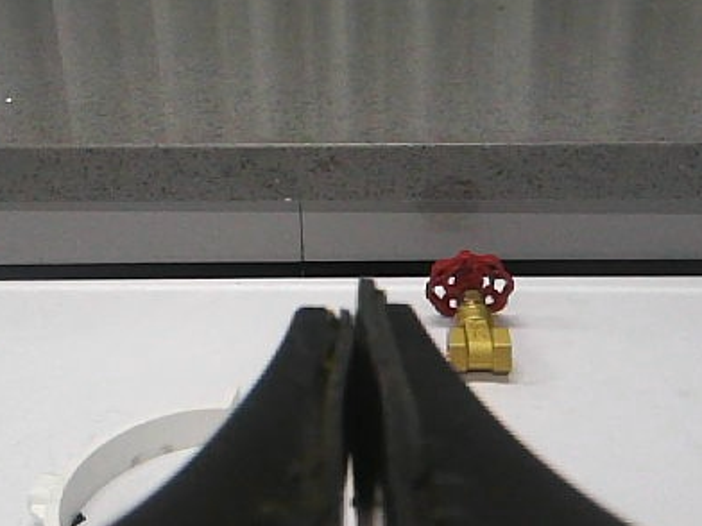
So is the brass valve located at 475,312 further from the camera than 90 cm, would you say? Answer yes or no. no
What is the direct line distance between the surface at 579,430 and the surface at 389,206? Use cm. roughly 19.8 cm
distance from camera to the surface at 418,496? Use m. roughly 0.077 m
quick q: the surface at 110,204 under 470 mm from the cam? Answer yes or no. no
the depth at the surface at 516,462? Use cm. roughly 8.3 cm
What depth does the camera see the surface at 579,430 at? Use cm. roughly 45.1 cm
